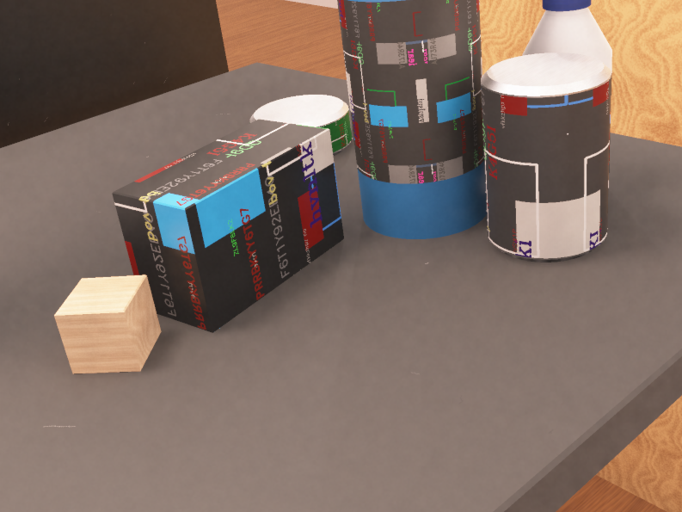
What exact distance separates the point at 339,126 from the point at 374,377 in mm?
323

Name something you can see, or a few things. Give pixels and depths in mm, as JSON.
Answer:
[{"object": "box", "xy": [231, 220], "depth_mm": 489}, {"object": "can", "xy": [547, 155], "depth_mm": 485}, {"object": "cube", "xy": [108, 324], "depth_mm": 456}]

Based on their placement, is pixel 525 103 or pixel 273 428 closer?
pixel 273 428

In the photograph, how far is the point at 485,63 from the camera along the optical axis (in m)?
1.24

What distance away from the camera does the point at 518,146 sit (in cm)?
49.0

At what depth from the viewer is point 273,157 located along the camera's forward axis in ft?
1.67

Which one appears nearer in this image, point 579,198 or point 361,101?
point 579,198

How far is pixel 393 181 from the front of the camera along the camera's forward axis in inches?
21.84

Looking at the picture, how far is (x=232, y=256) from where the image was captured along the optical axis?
1.627 feet

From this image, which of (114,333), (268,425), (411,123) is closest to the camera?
(268,425)

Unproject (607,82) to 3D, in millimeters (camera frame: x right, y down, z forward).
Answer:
(149, -97, 481)

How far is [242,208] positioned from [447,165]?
5.42 inches

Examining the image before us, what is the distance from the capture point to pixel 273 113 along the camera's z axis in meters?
0.73

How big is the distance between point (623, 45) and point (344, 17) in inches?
25.36

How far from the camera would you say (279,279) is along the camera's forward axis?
0.53 m

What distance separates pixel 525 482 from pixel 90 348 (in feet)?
0.79

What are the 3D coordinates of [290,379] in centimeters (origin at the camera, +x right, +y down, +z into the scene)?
(-2.6, 6.4, 44.6)

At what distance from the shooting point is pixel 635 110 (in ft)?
3.55
